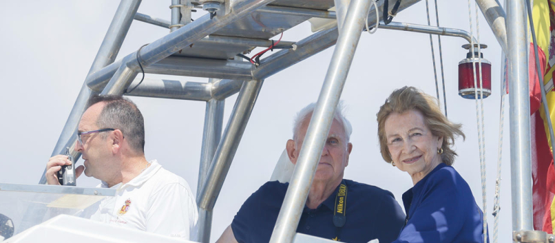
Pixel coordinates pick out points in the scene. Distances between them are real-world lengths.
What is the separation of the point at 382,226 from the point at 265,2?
1.45m

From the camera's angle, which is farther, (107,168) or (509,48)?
(107,168)

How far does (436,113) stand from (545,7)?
1.92m

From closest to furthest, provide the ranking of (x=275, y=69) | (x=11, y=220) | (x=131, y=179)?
(x=11, y=220), (x=131, y=179), (x=275, y=69)

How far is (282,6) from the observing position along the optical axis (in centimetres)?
816

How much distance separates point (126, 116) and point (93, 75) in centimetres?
229

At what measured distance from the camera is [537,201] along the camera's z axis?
18.8ft

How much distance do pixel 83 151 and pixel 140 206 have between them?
0.96 meters

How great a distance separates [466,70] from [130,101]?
4748mm

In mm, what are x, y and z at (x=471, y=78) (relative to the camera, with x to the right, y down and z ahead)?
(1300, -286, 12105)

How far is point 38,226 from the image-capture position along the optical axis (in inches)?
149

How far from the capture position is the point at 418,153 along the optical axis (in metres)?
7.61

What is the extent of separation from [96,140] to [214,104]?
422 cm

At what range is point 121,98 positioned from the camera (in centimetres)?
825

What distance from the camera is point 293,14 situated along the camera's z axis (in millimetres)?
8271

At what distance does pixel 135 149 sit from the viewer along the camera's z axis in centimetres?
792

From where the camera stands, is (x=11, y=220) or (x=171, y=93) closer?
(x=11, y=220)

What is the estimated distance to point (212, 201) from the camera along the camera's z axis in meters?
11.1

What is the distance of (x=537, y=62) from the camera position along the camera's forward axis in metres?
5.39

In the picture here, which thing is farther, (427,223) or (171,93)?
(171,93)

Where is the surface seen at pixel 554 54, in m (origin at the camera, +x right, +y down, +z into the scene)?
(0.94, -0.23, 6.15)

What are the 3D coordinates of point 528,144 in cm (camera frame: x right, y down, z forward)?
(72, 7, 518)

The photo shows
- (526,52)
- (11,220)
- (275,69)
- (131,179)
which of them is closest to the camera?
(11,220)
